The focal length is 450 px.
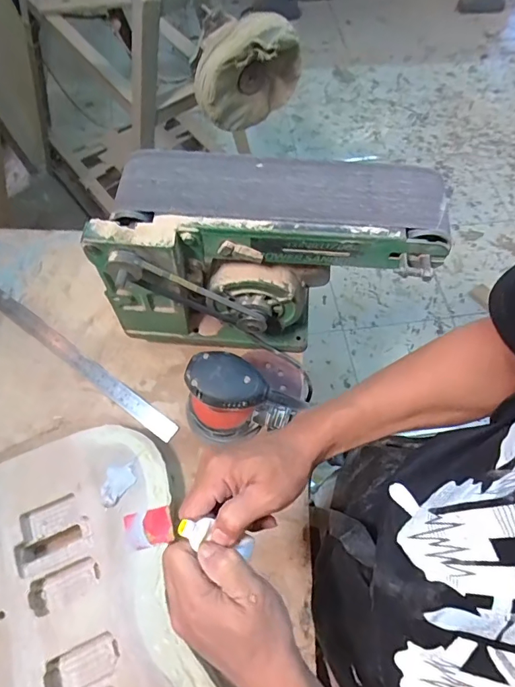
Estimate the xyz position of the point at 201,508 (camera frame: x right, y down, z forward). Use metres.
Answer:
(-0.044, 0.130, 0.353)

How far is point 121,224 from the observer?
0.520 m

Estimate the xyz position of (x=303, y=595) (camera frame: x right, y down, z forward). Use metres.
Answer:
(0.060, 0.331, 0.590)

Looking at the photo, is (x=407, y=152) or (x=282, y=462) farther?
(x=407, y=152)

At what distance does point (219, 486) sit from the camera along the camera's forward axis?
0.356m

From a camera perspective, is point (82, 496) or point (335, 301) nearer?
point (82, 496)

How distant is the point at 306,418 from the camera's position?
0.404 meters

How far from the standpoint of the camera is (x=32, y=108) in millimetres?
1555

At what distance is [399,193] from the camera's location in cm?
53.7

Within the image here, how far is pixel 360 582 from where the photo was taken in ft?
1.338

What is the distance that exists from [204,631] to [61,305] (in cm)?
59.4

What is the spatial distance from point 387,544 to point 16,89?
1783mm

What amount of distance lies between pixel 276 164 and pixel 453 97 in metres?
2.165

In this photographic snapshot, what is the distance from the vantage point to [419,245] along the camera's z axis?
51.9 cm

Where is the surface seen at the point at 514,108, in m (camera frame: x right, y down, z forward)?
(1.301, -1.192, 2.244)

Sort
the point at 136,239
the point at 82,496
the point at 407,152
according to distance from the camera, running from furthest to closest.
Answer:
the point at 407,152 > the point at 82,496 > the point at 136,239

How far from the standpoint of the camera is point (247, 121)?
1.057m

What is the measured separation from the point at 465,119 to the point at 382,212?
205.0 centimetres

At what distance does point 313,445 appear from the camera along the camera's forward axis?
385mm

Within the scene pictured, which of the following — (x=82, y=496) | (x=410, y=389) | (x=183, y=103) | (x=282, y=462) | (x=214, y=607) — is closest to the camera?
(x=214, y=607)

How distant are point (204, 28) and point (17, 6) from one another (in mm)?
703

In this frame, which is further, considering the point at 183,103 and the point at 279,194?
the point at 183,103

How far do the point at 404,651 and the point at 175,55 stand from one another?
130.8 centimetres
